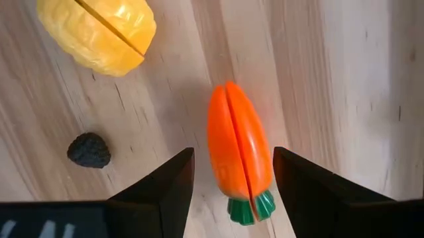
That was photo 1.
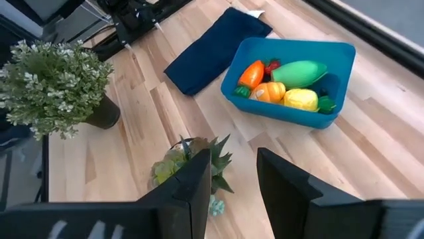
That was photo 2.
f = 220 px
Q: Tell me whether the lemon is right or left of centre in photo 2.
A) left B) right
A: B)
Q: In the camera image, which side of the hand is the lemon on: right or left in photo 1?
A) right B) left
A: B)
